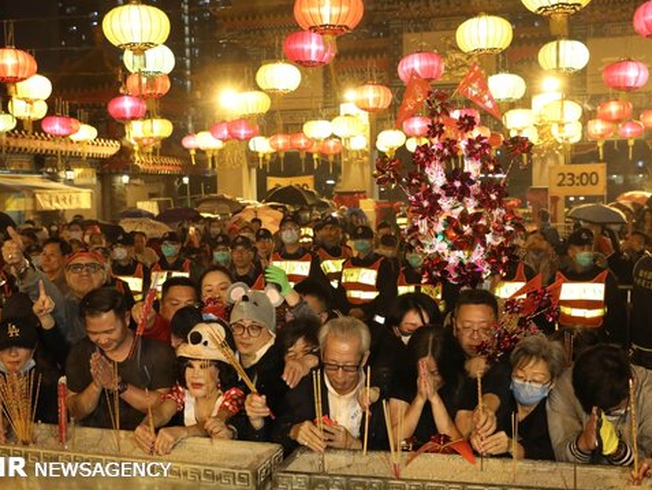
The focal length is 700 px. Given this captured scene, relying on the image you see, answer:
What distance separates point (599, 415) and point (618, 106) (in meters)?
13.9

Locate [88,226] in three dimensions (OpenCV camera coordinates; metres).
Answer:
(-3.84, -0.30, 11.32)

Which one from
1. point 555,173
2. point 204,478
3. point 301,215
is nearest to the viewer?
point 204,478

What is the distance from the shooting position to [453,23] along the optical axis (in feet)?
63.1

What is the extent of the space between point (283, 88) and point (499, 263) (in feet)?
28.8

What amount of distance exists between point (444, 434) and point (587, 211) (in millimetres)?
7638

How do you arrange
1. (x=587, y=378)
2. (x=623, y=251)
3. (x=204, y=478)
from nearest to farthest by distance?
1. (x=204, y=478)
2. (x=587, y=378)
3. (x=623, y=251)

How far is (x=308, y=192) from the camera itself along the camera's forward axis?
18.3 metres

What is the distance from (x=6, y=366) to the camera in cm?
350

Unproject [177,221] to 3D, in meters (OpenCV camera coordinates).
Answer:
(-3.02, -0.48, 14.16)

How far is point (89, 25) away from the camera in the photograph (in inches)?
2508

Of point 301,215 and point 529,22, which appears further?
point 529,22

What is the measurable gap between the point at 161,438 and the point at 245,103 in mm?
13077

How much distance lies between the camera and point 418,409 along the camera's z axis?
116 inches

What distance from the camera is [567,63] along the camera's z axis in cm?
1069

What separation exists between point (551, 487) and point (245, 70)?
788 inches

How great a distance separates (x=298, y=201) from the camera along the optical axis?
1745cm

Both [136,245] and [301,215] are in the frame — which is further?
[301,215]

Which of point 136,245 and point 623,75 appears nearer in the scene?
point 136,245

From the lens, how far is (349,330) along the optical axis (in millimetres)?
3090

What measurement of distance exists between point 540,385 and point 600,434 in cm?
58

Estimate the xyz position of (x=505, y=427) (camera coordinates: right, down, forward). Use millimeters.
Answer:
(816, 832, 3151)

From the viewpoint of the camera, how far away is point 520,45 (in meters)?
19.0
